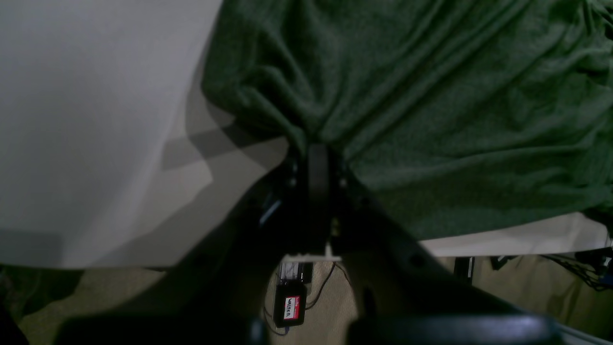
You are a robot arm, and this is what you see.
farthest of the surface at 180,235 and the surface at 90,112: The surface at 180,235.
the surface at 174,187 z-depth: 13.0 centimetres.
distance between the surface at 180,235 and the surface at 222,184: 3.3 centimetres.
